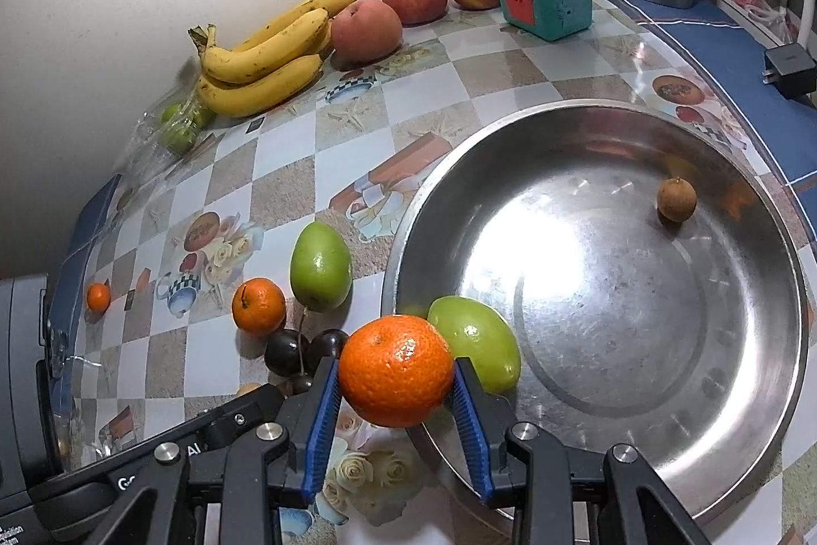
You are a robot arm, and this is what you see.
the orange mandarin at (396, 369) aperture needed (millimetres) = 38
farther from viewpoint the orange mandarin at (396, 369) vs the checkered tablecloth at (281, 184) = checkered tablecloth
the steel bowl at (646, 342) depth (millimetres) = 138
